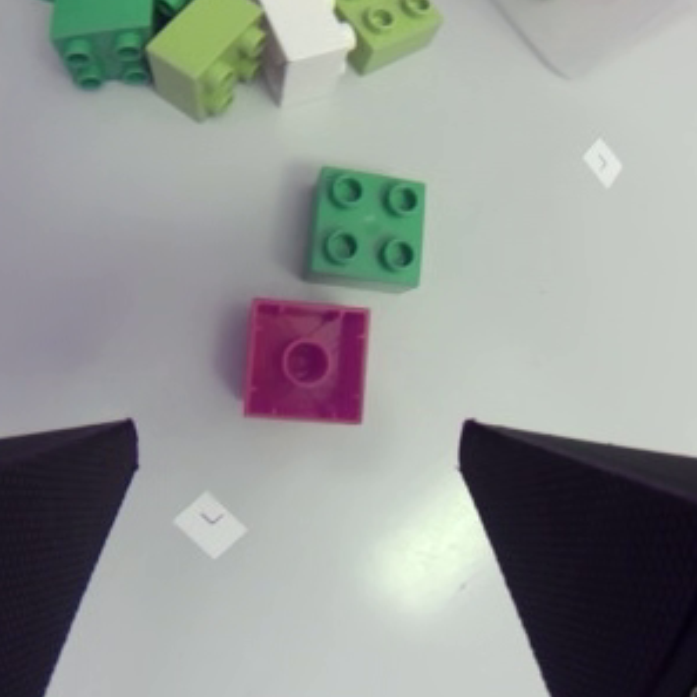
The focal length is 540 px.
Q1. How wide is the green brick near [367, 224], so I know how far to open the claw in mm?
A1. Around 33 mm

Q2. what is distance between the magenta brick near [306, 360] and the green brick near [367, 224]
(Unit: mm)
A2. Around 42 mm

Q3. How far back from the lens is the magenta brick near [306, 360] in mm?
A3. Around 146 mm

